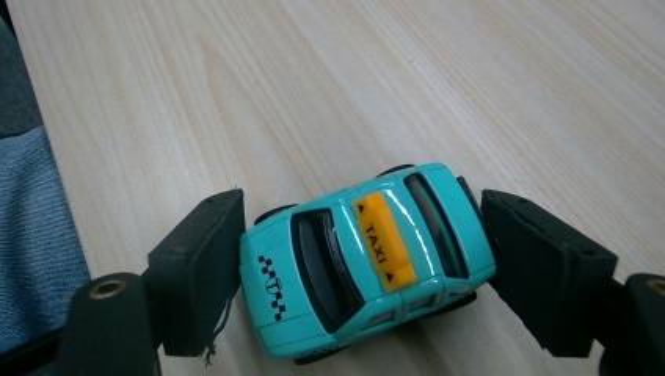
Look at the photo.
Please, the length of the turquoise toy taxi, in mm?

52

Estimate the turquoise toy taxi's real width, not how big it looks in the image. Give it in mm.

30

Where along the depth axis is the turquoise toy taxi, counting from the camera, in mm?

67

